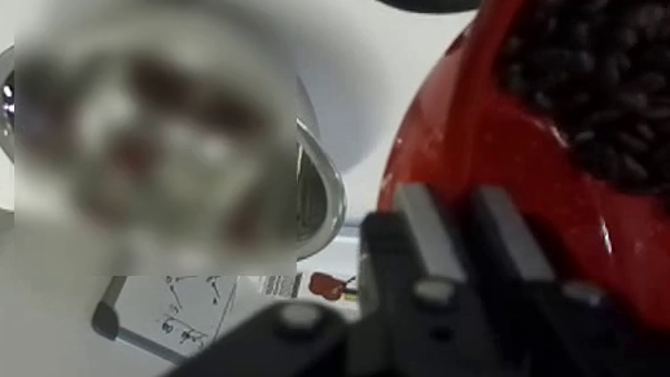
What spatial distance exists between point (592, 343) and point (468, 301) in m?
0.017

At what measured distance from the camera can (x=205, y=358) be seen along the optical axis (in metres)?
0.115

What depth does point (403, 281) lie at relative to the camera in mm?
138

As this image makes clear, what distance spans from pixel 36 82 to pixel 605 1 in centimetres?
35.1

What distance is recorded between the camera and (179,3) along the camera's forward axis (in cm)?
48.0

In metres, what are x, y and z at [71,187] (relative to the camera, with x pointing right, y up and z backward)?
(-0.155, 0.001, -0.549)

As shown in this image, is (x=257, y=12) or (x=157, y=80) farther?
(x=157, y=80)

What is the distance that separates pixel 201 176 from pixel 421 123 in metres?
0.387

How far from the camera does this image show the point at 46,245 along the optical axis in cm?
130.6

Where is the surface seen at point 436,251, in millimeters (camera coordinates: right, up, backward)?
(15, -9, -146)

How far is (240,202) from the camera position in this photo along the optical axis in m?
0.547

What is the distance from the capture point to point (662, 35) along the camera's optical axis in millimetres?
210

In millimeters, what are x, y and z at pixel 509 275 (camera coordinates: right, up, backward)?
(25, -13, -141)

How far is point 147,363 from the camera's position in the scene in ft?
4.358

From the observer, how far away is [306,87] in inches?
21.17

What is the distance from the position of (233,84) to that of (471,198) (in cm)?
27.9

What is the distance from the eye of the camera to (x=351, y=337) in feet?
0.408

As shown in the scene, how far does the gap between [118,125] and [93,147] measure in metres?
0.019

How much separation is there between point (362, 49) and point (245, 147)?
95 millimetres
